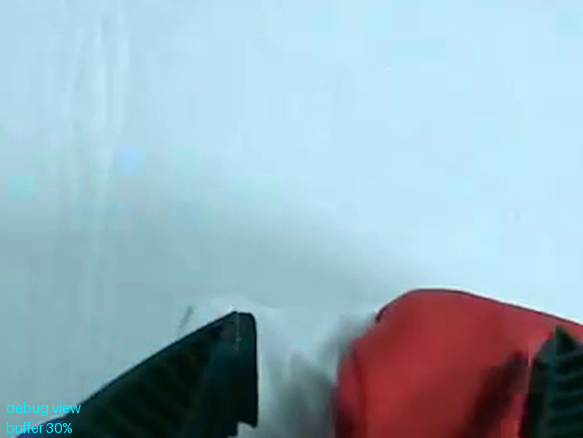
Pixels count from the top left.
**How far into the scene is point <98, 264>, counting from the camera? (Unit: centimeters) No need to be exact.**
21 centimetres

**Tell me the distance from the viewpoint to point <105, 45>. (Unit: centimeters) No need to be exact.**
22 centimetres

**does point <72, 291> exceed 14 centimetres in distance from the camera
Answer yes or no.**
yes

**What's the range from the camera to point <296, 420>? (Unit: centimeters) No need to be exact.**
20 centimetres

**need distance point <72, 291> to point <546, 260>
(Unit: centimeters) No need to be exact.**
14 centimetres

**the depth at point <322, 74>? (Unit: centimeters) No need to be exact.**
23 centimetres

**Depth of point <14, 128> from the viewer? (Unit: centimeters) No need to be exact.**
21 centimetres

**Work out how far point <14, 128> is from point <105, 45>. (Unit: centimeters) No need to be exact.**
3 centimetres

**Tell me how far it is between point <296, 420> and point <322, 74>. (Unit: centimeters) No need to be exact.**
10 centimetres

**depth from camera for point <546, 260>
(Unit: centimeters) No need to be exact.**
24 centimetres

